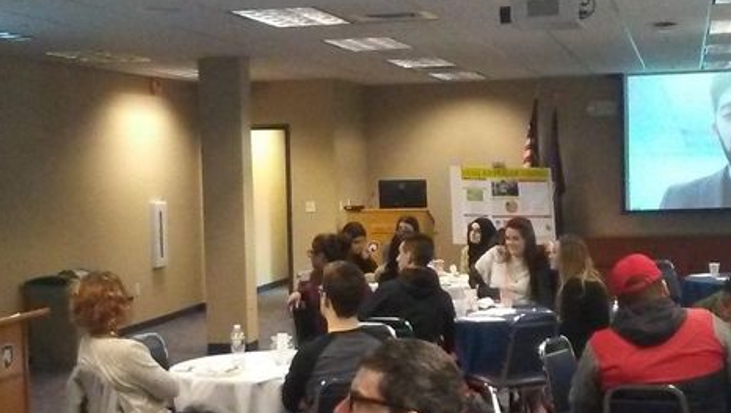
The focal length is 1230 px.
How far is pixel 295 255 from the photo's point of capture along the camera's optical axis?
15119mm

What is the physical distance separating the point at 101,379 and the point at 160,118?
9420 mm

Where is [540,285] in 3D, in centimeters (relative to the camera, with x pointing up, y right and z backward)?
(-56, 124, -871)

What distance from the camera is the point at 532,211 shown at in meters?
12.9

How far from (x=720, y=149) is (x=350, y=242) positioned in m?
7.91

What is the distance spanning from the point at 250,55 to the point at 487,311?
437 cm

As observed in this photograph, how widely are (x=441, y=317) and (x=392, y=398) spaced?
4417mm

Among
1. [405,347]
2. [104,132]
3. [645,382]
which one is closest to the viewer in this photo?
[405,347]

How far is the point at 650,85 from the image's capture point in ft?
49.3

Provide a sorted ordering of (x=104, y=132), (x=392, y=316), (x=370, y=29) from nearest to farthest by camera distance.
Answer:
(x=392, y=316)
(x=370, y=29)
(x=104, y=132)

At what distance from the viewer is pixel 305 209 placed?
1495 centimetres

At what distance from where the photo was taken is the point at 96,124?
40.6ft

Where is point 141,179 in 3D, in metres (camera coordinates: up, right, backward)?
(0.29, -2.44, -13.41)

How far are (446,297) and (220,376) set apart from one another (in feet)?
5.50

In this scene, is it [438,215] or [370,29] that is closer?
[370,29]

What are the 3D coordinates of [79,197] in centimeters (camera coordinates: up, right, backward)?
(9, -279, -1197)

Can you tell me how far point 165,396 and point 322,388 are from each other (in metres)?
0.63

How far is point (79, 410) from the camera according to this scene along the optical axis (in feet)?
15.6

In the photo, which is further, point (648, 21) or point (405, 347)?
point (648, 21)

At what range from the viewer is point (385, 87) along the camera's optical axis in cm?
1600

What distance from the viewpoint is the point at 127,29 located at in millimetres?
9287

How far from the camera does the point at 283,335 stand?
6.48 m

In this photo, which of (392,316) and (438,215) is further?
(438,215)
